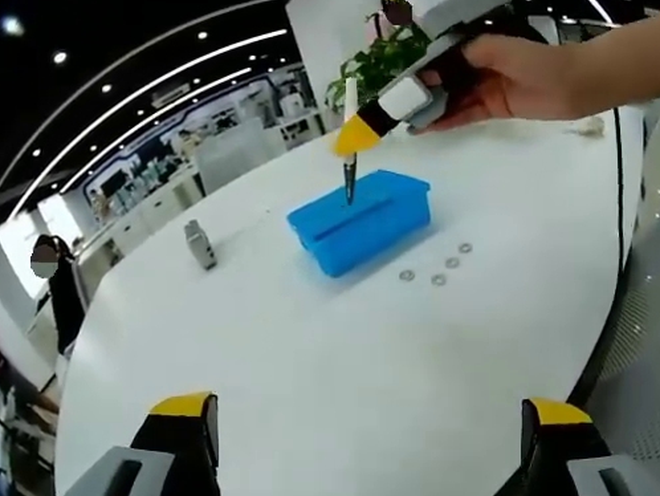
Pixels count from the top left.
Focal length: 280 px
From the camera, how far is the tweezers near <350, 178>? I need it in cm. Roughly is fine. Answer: 24 centimetres
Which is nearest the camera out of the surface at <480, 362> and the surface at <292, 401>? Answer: the surface at <480, 362>
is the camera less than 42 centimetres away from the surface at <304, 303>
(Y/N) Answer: Y
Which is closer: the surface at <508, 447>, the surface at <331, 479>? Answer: the surface at <508, 447>
